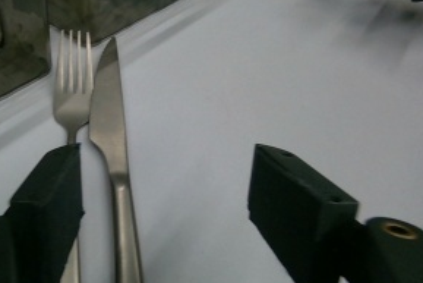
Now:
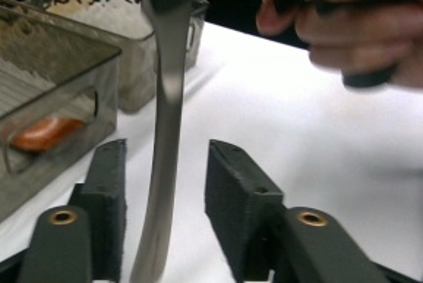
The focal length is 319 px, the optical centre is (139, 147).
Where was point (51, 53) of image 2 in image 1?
out of view
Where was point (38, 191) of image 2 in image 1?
[133, 24]
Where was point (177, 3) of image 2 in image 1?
moved
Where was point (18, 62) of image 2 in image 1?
out of view
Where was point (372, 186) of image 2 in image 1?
out of view
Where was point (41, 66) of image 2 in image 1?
out of view
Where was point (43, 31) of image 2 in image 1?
out of view
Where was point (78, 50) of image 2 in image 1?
out of view
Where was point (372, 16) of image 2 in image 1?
out of view
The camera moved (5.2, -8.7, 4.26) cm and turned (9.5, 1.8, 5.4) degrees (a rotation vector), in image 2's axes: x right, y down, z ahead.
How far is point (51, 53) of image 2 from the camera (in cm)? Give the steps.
Same point in image 1: out of view, so can't triangulate
Depth by eye ≈ 30.1 cm
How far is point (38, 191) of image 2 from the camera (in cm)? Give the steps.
Same point in image 1: (133, 24)
Lens distortion: small
Without the rotation = (133, 24) rotated by (-9.5, -1.8, -5.4) degrees = (115, 83)
Shift in y = 83 - 191 = -108 px
Pixels from centre = 83 - 147 = -64 px
Depth = (focal length · move down - pixels from centre · move ahead) / shift = (319 · (-8.7) - (-64) · 4.26) / (-108) = (-2775.3 - (-272.64)) / (-108) = -2502.66 / (-108) = 23.2 cm
